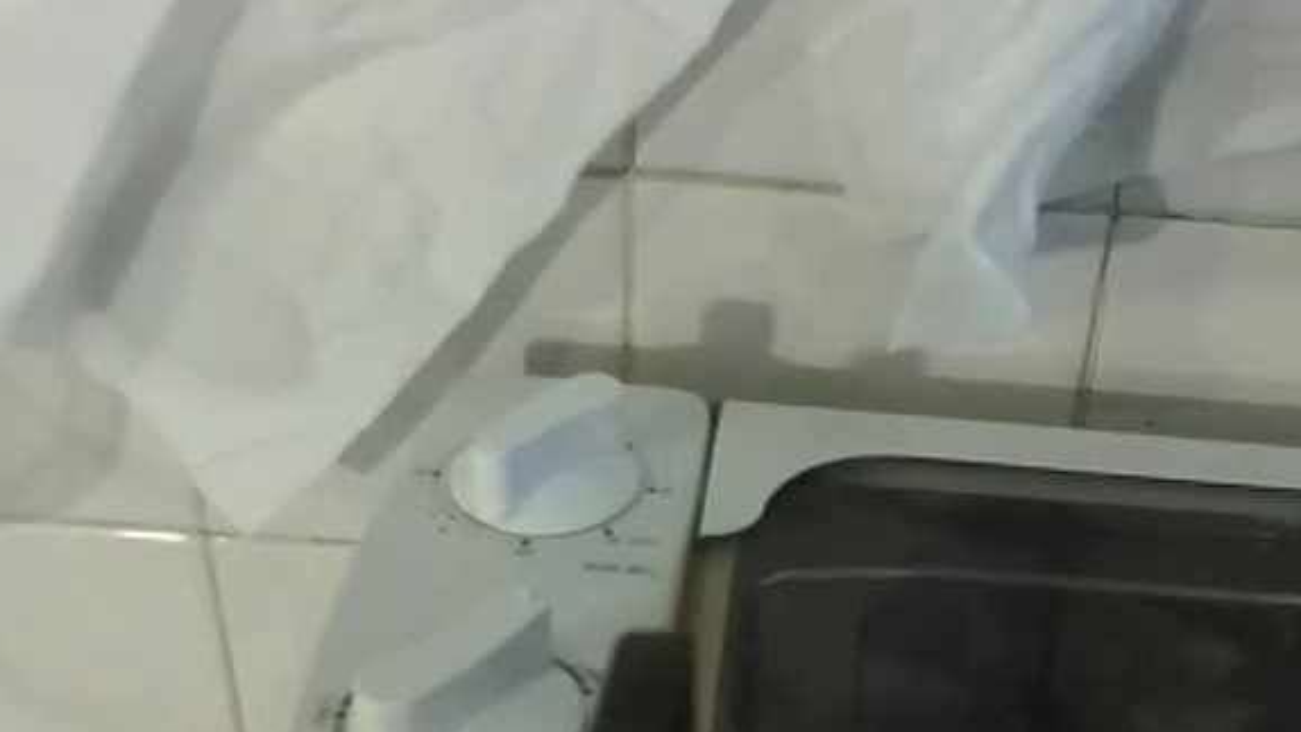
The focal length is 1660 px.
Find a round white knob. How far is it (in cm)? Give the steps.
Pixel: (545, 474)
Edges: (463, 511), (623, 431)
Size in pixels = sqrt((623 - 463)^2 + (511 - 431)^2) = 179 px
Actual size ≈ 4.0 cm
Distance = focal length * actual size / size in pixels = 1660 * 4.0 / 179 = 37.1 cm
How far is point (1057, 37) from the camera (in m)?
0.311
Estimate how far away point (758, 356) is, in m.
0.404
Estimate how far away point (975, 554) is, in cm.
37.4
